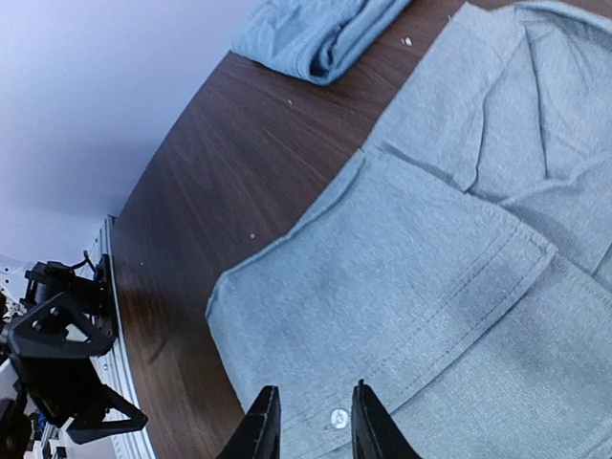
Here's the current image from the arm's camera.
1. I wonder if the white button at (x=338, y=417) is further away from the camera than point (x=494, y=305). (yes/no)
Yes.
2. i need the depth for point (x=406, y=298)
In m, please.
0.161 meters.
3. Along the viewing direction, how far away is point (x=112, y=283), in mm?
505 millimeters.
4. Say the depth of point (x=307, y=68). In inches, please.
11.2 inches.
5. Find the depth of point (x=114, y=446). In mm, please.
354 millimeters.
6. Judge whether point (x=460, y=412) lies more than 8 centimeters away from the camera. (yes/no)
Yes.
